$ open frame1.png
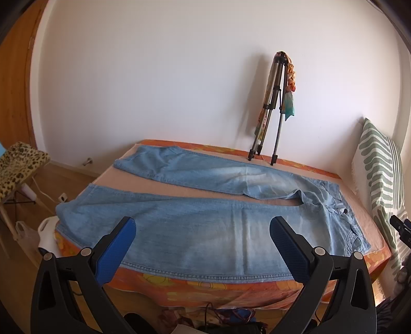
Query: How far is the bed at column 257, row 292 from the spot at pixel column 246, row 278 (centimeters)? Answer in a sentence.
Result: Going straight from the bed at column 257, row 292 to the spot at pixel column 246, row 278 covers 4.7 cm.
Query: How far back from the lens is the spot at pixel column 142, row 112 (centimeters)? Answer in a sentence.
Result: From the viewpoint of this photo, the spot at pixel column 142, row 112 is 69.7 cm away.
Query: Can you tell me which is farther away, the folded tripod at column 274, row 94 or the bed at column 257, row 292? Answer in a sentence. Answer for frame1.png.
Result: Comparing how far the folded tripod at column 274, row 94 and the bed at column 257, row 292 are from the camera, the farther is the folded tripod.
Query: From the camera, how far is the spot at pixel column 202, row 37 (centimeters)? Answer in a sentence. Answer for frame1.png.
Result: The spot at pixel column 202, row 37 sits 49.7 cm from the camera.
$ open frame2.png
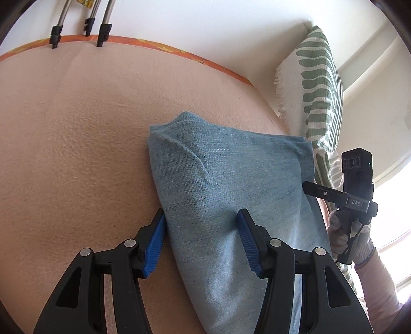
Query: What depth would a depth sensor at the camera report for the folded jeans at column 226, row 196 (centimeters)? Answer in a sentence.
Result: Judging by eye, the folded jeans at column 226, row 196 are 12.7 cm from the camera.
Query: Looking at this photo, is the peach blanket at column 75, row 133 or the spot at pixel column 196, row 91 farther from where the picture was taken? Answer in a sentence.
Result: Out of the peach blanket at column 75, row 133 and the spot at pixel column 196, row 91, the one further from the camera is the spot at pixel column 196, row 91.
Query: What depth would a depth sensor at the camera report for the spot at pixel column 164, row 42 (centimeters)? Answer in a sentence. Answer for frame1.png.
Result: The camera sees the spot at pixel column 164, row 42 at a depth of 51.6 cm.
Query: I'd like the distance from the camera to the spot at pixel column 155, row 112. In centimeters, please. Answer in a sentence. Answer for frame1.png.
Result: From the lens, the spot at pixel column 155, row 112 is about 69.1 cm away.
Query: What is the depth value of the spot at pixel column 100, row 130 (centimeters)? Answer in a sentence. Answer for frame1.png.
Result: The scene depth at the spot at pixel column 100, row 130 is 76.2 cm.
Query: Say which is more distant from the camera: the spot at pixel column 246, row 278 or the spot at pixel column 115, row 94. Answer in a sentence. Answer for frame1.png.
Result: Between the spot at pixel column 115, row 94 and the spot at pixel column 246, row 278, the one that lies farther from the camera is the spot at pixel column 115, row 94.
